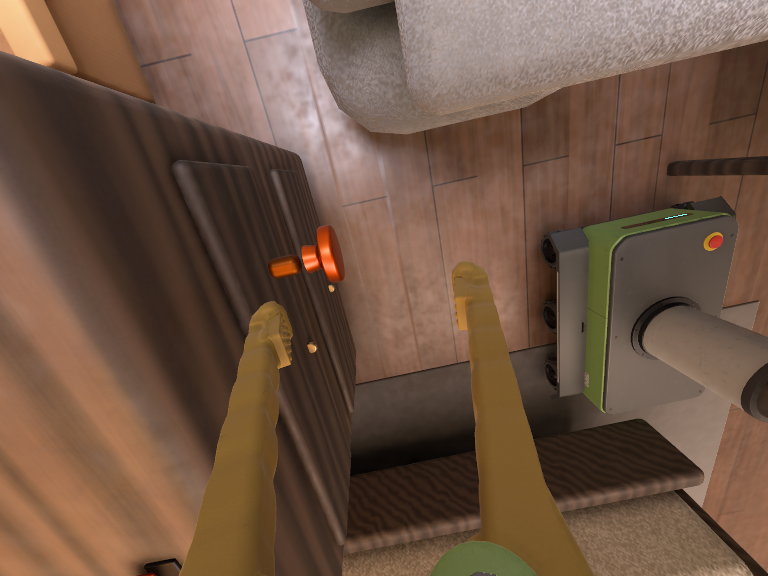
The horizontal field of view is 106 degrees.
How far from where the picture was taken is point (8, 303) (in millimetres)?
164

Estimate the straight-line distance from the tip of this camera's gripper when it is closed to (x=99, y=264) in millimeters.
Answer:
170

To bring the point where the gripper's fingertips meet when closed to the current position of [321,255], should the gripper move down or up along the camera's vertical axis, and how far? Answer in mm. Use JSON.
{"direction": "up", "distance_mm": 40}

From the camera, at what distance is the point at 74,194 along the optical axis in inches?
6.85

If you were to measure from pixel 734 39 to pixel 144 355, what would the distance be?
29.79 inches

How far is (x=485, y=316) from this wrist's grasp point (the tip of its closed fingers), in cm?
7.6

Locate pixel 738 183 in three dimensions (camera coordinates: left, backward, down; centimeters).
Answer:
(-113.7, -93.5, -33.5)

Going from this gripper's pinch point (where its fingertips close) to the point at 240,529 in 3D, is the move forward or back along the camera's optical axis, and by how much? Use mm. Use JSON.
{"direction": "back", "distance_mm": 116}

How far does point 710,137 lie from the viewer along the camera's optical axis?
34.69 inches

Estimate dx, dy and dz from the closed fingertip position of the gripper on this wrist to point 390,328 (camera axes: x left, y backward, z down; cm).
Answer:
(-3.2, -88.0, 13.9)

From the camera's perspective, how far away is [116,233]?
0.196 m

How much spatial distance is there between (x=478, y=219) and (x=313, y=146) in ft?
1.790

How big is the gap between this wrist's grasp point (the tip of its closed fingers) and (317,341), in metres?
0.461

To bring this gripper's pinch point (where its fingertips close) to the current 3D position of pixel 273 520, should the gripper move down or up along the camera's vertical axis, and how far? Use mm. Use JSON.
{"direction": "down", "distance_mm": 47}

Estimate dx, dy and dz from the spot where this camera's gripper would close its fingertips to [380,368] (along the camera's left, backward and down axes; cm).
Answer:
(0.5, -93.9, 30.0)

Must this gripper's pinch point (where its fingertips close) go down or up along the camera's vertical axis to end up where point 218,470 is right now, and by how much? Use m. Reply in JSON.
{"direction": "down", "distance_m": 0.038}

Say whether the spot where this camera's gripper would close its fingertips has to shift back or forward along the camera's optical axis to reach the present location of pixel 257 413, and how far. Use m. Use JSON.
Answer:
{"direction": "back", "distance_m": 0.085}

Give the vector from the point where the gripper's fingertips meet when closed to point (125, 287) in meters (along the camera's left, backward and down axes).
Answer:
(0.164, -0.021, -0.008)

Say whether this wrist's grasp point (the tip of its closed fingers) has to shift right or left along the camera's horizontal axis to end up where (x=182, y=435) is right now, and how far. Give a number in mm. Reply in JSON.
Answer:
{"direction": "left", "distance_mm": 143}

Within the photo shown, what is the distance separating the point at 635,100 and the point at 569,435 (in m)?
1.073
